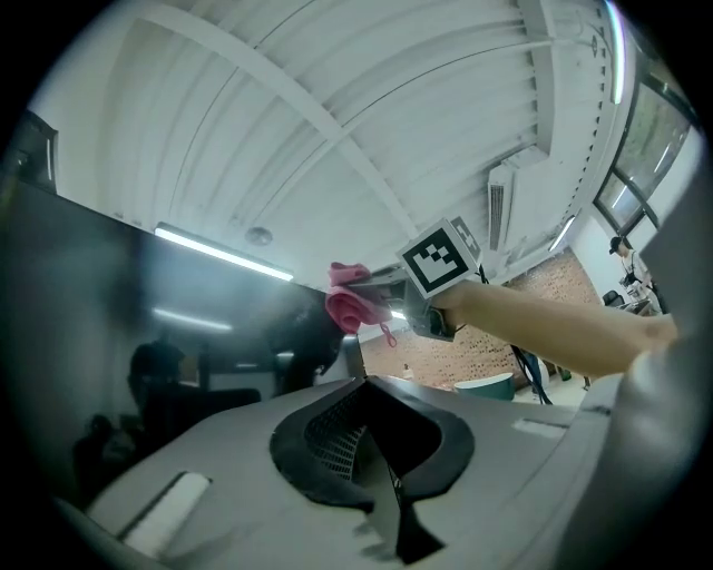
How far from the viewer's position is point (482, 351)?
2.84 meters

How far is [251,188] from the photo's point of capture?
3.366ft

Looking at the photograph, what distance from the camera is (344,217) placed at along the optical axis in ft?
4.88

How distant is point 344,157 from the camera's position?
100.6cm

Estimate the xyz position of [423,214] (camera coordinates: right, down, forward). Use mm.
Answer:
(661, -748, 1583)

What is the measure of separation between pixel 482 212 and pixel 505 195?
561mm

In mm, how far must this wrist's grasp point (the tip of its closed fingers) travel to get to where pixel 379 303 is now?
145

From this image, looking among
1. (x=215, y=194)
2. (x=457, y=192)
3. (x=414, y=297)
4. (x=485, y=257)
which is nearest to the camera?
(x=414, y=297)

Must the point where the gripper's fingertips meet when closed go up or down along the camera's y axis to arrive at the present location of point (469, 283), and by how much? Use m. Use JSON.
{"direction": "up", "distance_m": 0.058}

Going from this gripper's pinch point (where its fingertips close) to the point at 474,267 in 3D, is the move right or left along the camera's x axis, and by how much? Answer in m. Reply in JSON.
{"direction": "right", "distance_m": 0.102}

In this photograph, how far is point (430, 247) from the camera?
6.32 inches

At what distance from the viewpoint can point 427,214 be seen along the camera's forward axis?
1.58 metres

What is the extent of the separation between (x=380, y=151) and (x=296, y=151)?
1.883ft

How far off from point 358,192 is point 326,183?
0.875 ft

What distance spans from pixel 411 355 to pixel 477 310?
13.014 ft

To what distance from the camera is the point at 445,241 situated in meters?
0.15

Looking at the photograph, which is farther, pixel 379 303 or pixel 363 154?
pixel 363 154

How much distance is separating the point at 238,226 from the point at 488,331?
1755 millimetres

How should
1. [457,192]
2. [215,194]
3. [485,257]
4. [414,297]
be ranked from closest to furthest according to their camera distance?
[414,297] < [215,194] < [457,192] < [485,257]

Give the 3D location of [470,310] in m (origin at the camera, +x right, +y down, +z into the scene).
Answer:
(0.137, 0.029, 0.185)

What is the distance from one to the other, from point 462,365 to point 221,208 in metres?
4.38

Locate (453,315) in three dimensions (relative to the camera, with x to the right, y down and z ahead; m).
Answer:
(0.125, 0.038, 0.203)

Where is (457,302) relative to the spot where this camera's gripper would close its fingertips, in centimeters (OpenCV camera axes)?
(11.3, -3.5, 8.0)

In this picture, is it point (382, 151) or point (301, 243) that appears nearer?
point (382, 151)

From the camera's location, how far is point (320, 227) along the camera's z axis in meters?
1.53

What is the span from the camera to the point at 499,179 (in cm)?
100.8

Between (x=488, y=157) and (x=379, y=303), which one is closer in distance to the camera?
(x=379, y=303)
